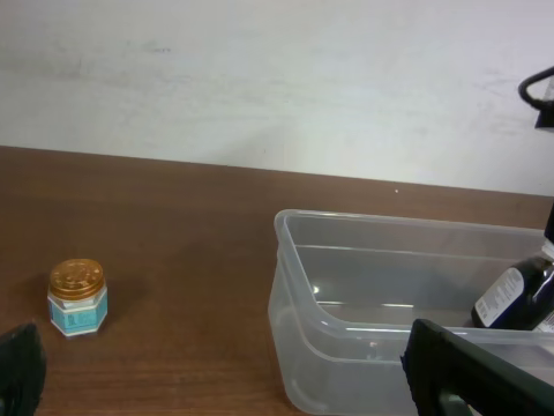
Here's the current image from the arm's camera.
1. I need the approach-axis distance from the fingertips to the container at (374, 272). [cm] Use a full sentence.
Counting only the direction the gripper points, the container at (374, 272) is ahead of the jaw tips by 21.7 cm.
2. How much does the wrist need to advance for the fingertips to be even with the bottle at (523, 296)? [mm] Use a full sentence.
The forward offset of the bottle at (523, 296) from the gripper's fingertips along the gripper's pointing direction is 177 mm.
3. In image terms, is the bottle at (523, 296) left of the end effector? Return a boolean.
False
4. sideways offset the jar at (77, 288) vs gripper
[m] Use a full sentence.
The left-right offset of the jar at (77, 288) with respect to the end effector is 0.111 m to the left.
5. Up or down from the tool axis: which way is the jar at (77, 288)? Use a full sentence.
In the tool frame, the vertical direction toward the jar at (77, 288) is down.
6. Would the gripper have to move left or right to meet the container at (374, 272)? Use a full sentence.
Aligning the TCP with the container at (374, 272) requires a shift to the right.
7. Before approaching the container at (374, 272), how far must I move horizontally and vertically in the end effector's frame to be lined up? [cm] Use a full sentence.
The sideways and vertical offset from the gripper's axis to the container at (374, 272) is 13.6 cm to the right and 13.4 cm down.
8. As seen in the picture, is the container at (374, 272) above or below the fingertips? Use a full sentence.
The container at (374, 272) appears above the fingertips in the picture.
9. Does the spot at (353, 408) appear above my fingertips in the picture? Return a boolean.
False.
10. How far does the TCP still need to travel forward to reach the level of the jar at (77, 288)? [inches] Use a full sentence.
Along the tool axis, the jar at (77, 288) sits beyond the tool tip by 5.9 in.
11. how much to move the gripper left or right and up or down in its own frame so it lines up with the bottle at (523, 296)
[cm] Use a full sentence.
Aligning the claw with the bottle at (523, 296) in the end effector's frame takes 24.8 cm to the right and 13.0 cm down.
